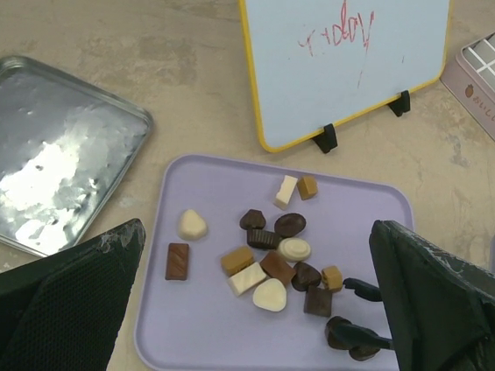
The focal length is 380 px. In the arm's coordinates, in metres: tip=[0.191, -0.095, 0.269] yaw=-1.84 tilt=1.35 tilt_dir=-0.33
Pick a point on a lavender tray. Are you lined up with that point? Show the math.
Lavender tray: at (203, 331)
Where the gripper would land, going straight down: (206, 315)
Error right in the picture ≈ 0.000 m
Error up in the picture ≈ -0.015 m
Picture right, in the arm's axes = (cos(yaw), sin(yaw)) = (cos(-1.84), sin(-1.84)) = (-0.266, -0.964)
Picture up, in the arm's axes = (-sin(yaw), cos(yaw)) = (0.964, -0.266)
Move = error right × picture right + error up × picture up = 0.000 × (-0.266, -0.964) + (-0.015) × (0.964, -0.266) = (-0.014, 0.004) m
Goal = tip + move = (0.191, -0.095) + (-0.014, 0.004) = (0.177, -0.091) m
Length of the move = √((-0.014)² + 0.004²) = 0.015 m
Lined up (within 0.02 m)? 0.015 < 0.02, so yes
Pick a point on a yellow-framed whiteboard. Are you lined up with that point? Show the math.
Yellow-framed whiteboard: at (345, 10)
Where the gripper would land, going straight down: (206, 315)
Error right in the picture ≈ 0.112 m
Error up in the picture ≈ 0.313 m
Picture right, in the arm's axes = (cos(yaw), sin(yaw)) = (cos(-1.84), sin(-1.84)) = (-0.266, -0.964)
Picture up, in the arm's axes = (-sin(yaw), cos(yaw)) = (0.964, -0.266)
Move = error right × picture right + error up × picture up = 0.112 × (-0.266, -0.964) + 0.313 × (0.964, -0.266) = (0.272, -0.191) m
Goal = tip + move = (0.191, -0.095) + (0.272, -0.191) = (0.463, -0.286) m
Length of the move = √(0.272² + (-0.191)²) = 0.332 m
Lined up (within 0.02 m)? 0.332 ≥ 0.02, so no
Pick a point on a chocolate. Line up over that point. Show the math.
Chocolate: at (291, 222)
Where the gripper would land, going straight down: (206, 315)
Error right in the picture ≈ 0.080 m
Error up in the picture ≈ 0.096 m
Picture right, in the arm's axes = (cos(yaw), sin(yaw)) = (cos(-1.84), sin(-1.84)) = (-0.266, -0.964)
Picture up, in the arm's axes = (-sin(yaw), cos(yaw)) = (0.964, -0.266)
Move = error right × picture right + error up × picture up = 0.080 × (-0.266, -0.964) + 0.096 × (0.964, -0.266) = (0.071, -0.103) m
Goal = tip + move = (0.191, -0.095) + (0.071, -0.103) = (0.262, -0.198) m
Length of the move = √(0.071² + (-0.103)²) = 0.125 m
Lined up to begin with (within 0.02 m)? 0.125 ≥ 0.02, so no
